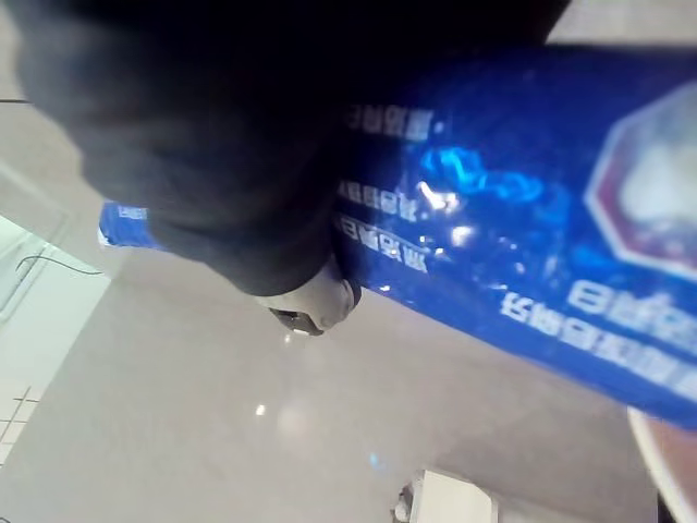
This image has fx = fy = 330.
Camera-to-surface at column 447, row 252 range? [mm]
72mm
Camera-to-surface at column 448, row 170 range? [mm]
63mm
Camera-to-surface at column 415, row 101 range? [mm]
63mm
